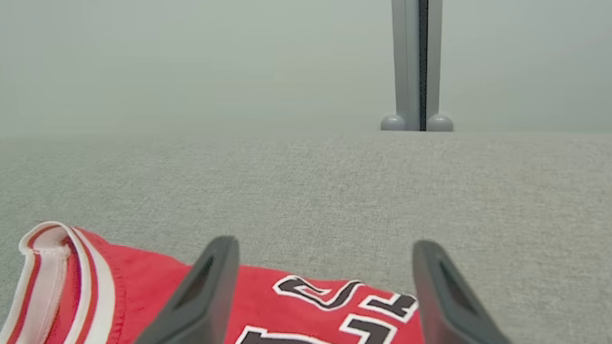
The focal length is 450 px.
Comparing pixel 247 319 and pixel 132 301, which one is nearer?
pixel 247 319

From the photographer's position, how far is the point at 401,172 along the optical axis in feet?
1.091

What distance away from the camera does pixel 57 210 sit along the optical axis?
36.0 centimetres

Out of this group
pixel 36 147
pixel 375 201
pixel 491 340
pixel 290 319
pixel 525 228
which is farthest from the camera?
pixel 36 147

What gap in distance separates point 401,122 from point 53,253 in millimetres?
542

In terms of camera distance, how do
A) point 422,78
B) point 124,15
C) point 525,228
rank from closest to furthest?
1. point 525,228
2. point 422,78
3. point 124,15

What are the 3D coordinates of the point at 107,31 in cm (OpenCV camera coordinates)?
(-32.5, -22.9, 77.3)

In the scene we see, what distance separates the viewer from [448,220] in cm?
27.1

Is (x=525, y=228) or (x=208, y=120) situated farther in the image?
(x=208, y=120)

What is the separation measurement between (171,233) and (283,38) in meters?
0.452

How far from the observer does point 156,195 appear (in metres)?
0.354

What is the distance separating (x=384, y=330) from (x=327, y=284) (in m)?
0.039

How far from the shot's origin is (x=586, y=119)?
601 millimetres

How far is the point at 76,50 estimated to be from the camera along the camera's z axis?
81.5 centimetres

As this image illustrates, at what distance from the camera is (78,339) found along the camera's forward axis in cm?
19.3

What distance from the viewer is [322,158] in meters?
0.376

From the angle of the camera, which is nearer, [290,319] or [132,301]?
[290,319]

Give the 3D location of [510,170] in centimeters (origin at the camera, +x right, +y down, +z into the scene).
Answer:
(15.0, -0.2, 31.8)

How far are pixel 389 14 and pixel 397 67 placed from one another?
0.073 m

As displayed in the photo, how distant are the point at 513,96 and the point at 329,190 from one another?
419 millimetres

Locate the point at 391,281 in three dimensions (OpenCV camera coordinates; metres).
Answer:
(0.046, 0.059, 0.233)

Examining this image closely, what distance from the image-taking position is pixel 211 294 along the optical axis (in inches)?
3.36

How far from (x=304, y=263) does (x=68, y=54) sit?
0.751 metres
